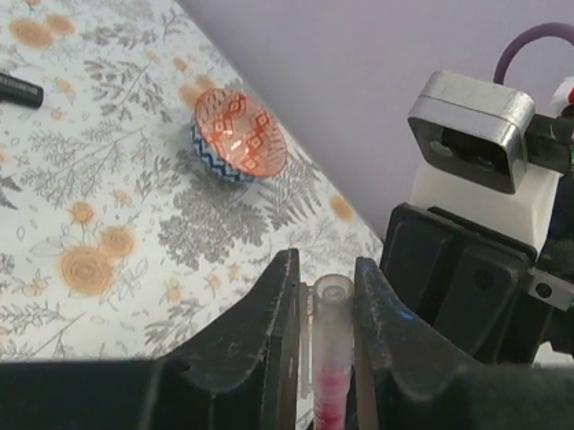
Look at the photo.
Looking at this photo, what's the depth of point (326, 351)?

About 0.148m.

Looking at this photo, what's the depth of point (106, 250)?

About 0.477m.

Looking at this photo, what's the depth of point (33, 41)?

About 0.552m.

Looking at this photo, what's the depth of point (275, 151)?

About 0.627m.

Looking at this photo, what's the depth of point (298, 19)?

About 0.724m.

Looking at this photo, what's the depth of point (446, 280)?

About 0.212m.

